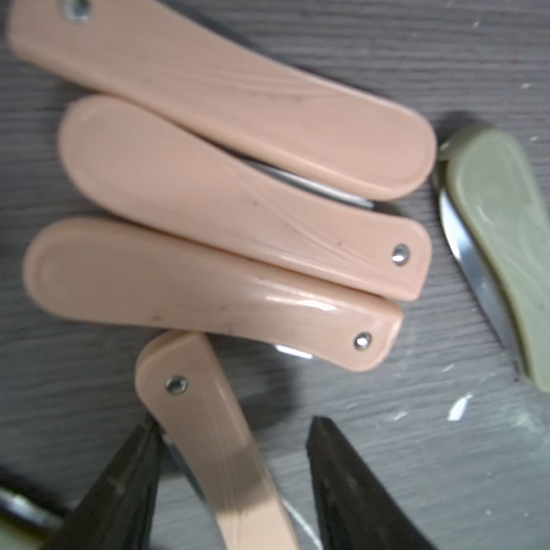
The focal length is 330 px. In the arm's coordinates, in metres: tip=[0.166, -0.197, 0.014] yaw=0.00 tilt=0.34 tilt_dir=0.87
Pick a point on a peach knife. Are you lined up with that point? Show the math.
Peach knife: pixel (192, 392)
Where the gripper would land: (230, 438)
Offset right in the image ~ -0.011 m
Offset up in the image ~ 0.020 m
Image right, in the arm's axes = (cos(yaw), sin(yaw)) = (cos(0.00), sin(0.00)) = (1.000, 0.000)
Image up, in the arm's axes = (-sin(yaw), cos(yaw)) = (0.000, 1.000)
Move = offset right * image right + offset up * image up = -0.011 * (1.000, 0.000) + 0.020 * (0.000, 1.000) = (-0.011, 0.020) m
New position = tip + move = (0.166, -0.197) + (-0.011, 0.020) = (0.155, -0.177) m
Length of the move = sqrt((-0.011)**2 + 0.020**2) = 0.023 m
Lined up (within 0.02 m)? 0.023 >= 0.02, so no
